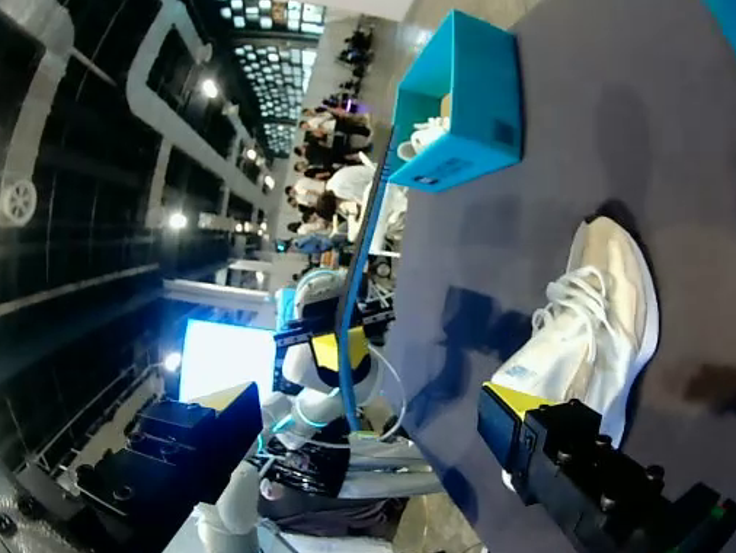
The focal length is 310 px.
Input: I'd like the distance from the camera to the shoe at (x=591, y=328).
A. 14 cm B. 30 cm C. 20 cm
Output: C
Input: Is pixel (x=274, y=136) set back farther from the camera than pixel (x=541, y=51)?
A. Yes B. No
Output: A
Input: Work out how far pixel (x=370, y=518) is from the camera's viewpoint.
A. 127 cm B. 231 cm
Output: B
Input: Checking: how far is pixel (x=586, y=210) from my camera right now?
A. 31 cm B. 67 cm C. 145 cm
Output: A
